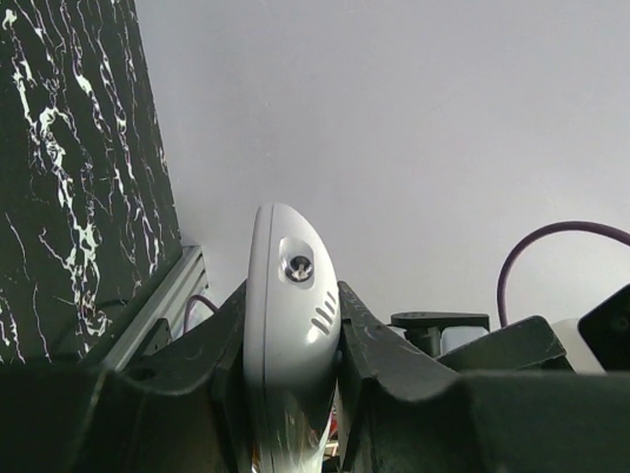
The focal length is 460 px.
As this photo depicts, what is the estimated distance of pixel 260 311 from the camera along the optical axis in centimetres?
8.5

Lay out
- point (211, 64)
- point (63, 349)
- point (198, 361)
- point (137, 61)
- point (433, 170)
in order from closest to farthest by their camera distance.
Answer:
point (198, 361)
point (63, 349)
point (137, 61)
point (211, 64)
point (433, 170)

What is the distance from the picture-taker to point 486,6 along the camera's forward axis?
62.9 centimetres

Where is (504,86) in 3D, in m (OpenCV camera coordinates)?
(0.275, -0.218, 0.668)

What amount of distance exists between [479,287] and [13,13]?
0.733m

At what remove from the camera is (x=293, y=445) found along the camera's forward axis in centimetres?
9.2

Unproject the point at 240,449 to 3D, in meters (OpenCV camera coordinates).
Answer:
(-0.013, 0.038, 0.081)

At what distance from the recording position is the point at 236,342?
0.295 feet

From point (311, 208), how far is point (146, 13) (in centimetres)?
37.3

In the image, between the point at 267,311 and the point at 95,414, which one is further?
the point at 267,311

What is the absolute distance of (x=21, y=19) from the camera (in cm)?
35.5

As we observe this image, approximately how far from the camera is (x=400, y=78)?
26.35 inches

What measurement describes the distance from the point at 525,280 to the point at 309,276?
0.783 metres

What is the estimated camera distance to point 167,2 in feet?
2.077

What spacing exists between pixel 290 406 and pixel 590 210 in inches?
31.01

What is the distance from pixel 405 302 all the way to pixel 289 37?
1.554 feet

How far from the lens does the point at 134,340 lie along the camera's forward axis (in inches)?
19.86

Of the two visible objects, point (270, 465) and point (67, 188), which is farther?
point (67, 188)

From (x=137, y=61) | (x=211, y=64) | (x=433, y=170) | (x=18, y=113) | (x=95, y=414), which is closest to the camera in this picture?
(x=95, y=414)

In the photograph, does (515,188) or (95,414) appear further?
(515,188)

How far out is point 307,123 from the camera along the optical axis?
69.8cm

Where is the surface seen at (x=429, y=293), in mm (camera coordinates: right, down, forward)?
(197, 97, 802)

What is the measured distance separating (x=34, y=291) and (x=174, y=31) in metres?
0.452
